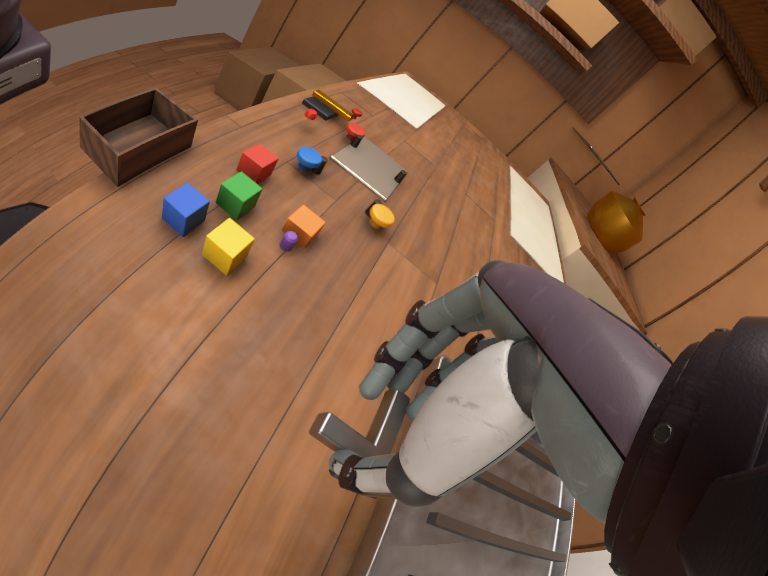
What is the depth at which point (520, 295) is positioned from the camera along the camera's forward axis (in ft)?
0.308

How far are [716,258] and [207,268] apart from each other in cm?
198.1

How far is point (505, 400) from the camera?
0.244ft

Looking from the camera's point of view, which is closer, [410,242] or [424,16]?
[410,242]

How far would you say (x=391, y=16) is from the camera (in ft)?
5.836

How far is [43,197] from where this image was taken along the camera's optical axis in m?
0.851

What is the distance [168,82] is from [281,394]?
2.419m

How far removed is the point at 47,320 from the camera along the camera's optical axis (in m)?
0.214

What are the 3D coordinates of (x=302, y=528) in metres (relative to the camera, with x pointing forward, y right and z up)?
(0.273, -0.085, -0.251)

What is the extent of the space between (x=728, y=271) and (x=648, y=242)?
66.5cm

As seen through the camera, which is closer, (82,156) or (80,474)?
(80,474)

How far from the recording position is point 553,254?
1.156m

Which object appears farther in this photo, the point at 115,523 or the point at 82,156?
the point at 82,156

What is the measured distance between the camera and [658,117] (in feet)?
5.029

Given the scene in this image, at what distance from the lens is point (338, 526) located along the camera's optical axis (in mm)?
294

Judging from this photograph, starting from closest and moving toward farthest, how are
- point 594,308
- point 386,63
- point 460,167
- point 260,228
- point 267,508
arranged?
point 594,308 → point 267,508 → point 260,228 → point 460,167 → point 386,63

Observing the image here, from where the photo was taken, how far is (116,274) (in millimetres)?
288

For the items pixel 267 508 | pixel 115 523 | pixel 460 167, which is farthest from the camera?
pixel 460 167

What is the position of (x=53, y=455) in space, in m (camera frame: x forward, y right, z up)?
(0.163, -0.305, -0.155)

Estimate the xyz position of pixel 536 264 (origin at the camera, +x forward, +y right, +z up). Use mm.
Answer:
(993, 497, 77)

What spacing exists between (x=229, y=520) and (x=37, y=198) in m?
1.621

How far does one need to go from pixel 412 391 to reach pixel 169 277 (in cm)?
35.5

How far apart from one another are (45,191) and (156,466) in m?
1.569
